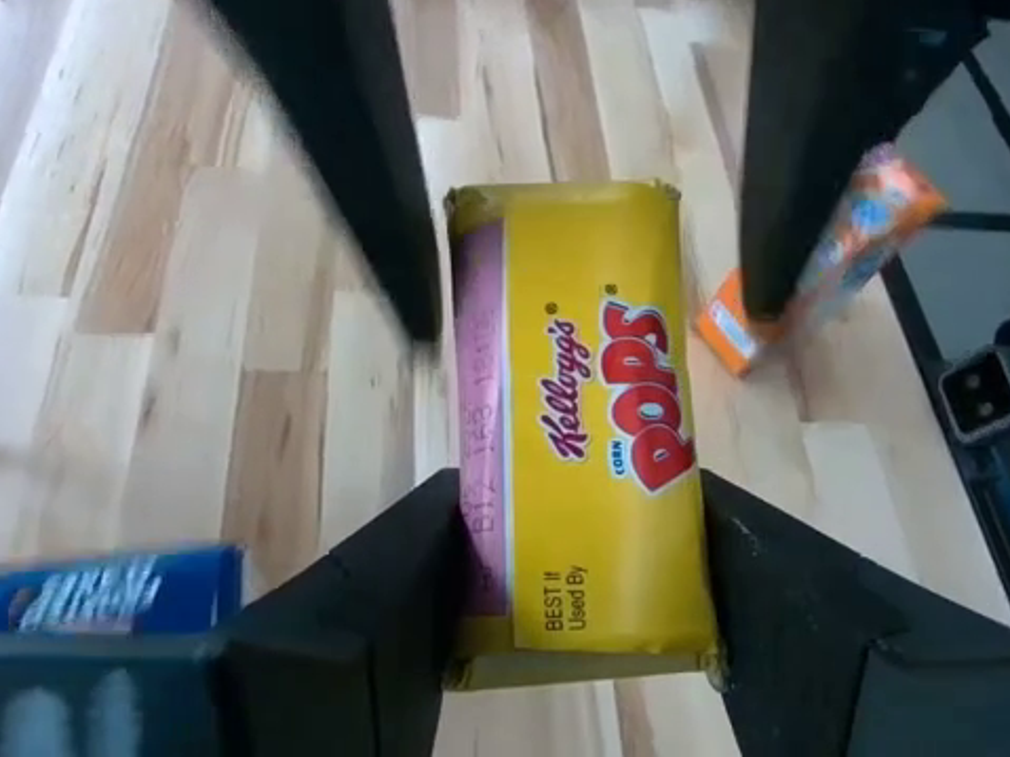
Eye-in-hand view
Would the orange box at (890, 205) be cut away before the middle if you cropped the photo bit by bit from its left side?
no
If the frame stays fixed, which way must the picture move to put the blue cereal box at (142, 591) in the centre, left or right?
right
